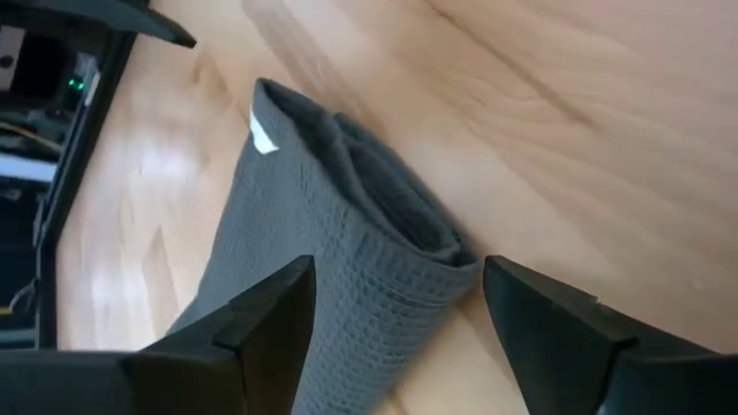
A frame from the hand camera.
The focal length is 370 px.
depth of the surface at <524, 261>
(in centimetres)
Roughly 11.9 cm
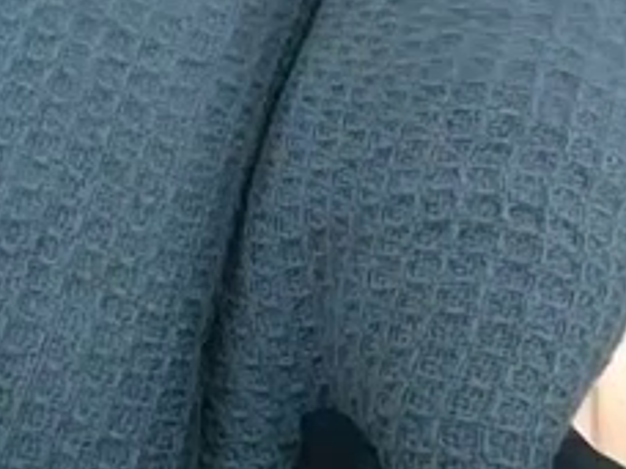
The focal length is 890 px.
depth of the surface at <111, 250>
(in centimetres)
Roughly 11.2 cm
